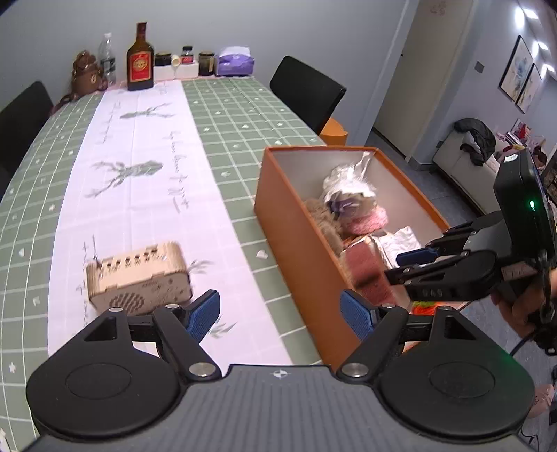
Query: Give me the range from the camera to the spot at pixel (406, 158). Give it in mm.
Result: 2408 mm
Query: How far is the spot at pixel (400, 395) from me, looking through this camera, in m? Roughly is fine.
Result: 0.05 m
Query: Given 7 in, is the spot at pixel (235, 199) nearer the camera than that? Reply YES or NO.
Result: NO
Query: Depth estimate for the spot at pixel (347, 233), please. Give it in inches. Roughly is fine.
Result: 15 in
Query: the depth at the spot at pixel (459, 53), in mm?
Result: 1455 mm
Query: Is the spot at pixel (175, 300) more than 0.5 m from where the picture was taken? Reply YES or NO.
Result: NO
